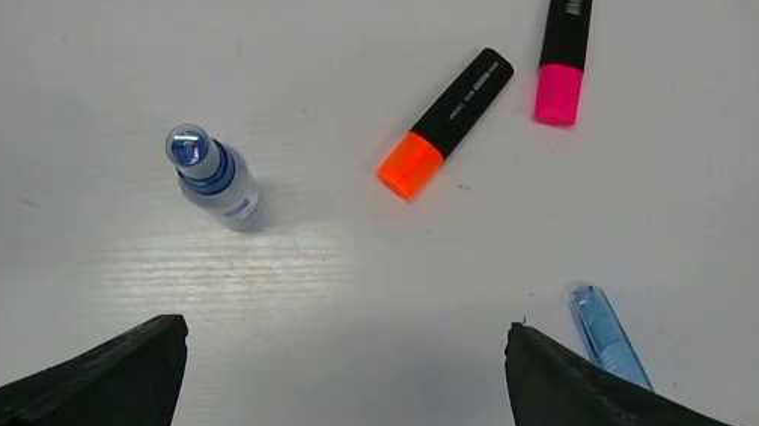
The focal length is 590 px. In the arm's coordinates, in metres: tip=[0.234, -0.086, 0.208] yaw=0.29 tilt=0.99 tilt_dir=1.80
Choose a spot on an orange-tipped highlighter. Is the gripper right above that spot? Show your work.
Orange-tipped highlighter: at (443, 122)
Going straight down, the gripper lands at: (321, 332)
Gap right in the picture ≈ 0.068 m
Gap up in the picture ≈ 0.122 m
Picture right, in the arm's axes = (cos(yaw), sin(yaw)) = (cos(0.29), sin(0.29)) = (0.958, 0.286)
Picture up, in the arm's axes = (-sin(yaw), cos(yaw)) = (-0.286, 0.958)
Move = gap right · picture right + gap up · picture up = 0.068 · (0.958, 0.286) + 0.122 · (-0.286, 0.958) = (0.030, 0.136) m
Target = tip + move = (0.234, -0.086) + (0.030, 0.136) = (0.264, 0.050) m
Length of the move = √(0.030² + 0.136²) = 0.139 m
Lined up (within 0.02 m)? 0.139 ≥ 0.02, so no
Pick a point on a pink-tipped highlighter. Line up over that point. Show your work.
Pink-tipped highlighter: at (563, 41)
Going straight down, the gripper lands at: (321, 332)
Gap right in the picture ≈ 0.142 m
Gap up in the picture ≈ 0.176 m
Picture right, in the arm's axes = (cos(yaw), sin(yaw)) = (cos(0.29), sin(0.29)) = (0.958, 0.286)
Picture up, in the arm's axes = (-sin(yaw), cos(yaw)) = (-0.286, 0.958)
Move = gap right · picture right + gap up · picture up = 0.142 · (0.958, 0.286) + 0.176 · (-0.286, 0.958) = (0.086, 0.209) m
Target = tip + move = (0.234, -0.086) + (0.086, 0.209) = (0.320, 0.123) m
Length of the move = √(0.086² + 0.209²) = 0.226 m
Lined up before moving (within 0.02 m)? 0.226 ≥ 0.02, so no
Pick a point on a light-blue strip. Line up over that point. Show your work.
Light-blue strip: at (610, 340)
Going straight down, the gripper lands at: (321, 332)
Gap right in the picture ≈ 0.169 m
Gap up in the picture ≈ -0.003 m
Picture right, in the arm's axes = (cos(yaw), sin(yaw)) = (cos(0.29), sin(0.29)) = (0.958, 0.286)
Picture up, in the arm's axes = (-sin(yaw), cos(yaw)) = (-0.286, 0.958)
Move = gap right · picture right + gap up · picture up = 0.169 · (0.958, 0.286) + (-0.003) · (-0.286, 0.958) = (0.163, 0.045) m
Target = tip + move = (0.234, -0.086) + (0.163, 0.045) = (0.397, -0.041) m
Length of the move = √(0.163² + 0.045²) = 0.169 m
Lined up before moving (within 0.02 m)? 0.169 ≥ 0.02, so no
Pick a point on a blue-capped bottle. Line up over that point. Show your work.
Blue-capped bottle: at (210, 178)
Going straight down, the gripper lands at: (321, 332)
Gap right in the picture ≈ -0.048 m
Gap up in the picture ≈ 0.061 m
Picture right, in the arm's axes = (cos(yaw), sin(yaw)) = (cos(0.29), sin(0.29)) = (0.958, 0.286)
Picture up, in the arm's axes = (-sin(yaw), cos(yaw)) = (-0.286, 0.958)
Move = gap right · picture right + gap up · picture up = -0.048 · (0.958, 0.286) + 0.061 · (-0.286, 0.958) = (-0.063, 0.045) m
Target = tip + move = (0.234, -0.086) + (-0.063, 0.045) = (0.171, -0.041) m
Length of the move = √((-0.063)² + 0.045²) = 0.077 m
Lined up before moving (within 0.02 m)? 0.077 ≥ 0.02, so no
